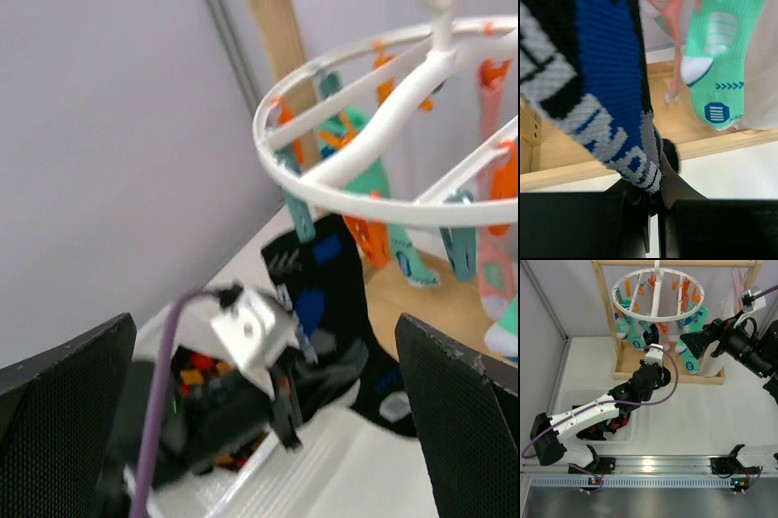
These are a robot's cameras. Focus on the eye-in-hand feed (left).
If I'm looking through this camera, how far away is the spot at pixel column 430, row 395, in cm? I'd say 11.6 centimetres.
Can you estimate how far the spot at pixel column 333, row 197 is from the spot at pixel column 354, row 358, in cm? roughly 17.4 centimetres
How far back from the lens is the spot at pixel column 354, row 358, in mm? I'd say 394 millimetres.
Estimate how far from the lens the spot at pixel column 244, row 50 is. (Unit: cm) It's roughly 88.2 centimetres from the lens.
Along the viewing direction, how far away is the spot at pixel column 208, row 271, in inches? Its depth is about 41.3 inches.
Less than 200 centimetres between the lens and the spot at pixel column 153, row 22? yes
